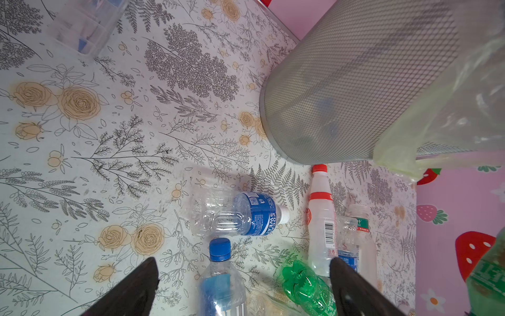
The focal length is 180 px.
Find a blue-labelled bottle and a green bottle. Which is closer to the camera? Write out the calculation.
Blue-labelled bottle: at (250, 212), depth ≈ 25.3 cm
Green bottle: at (304, 286), depth ≈ 29.8 cm
Compare the depths: 25.3 < 29.8
Answer: blue-labelled bottle
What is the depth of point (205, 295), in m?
0.231
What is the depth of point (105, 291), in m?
0.214
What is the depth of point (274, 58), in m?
0.392
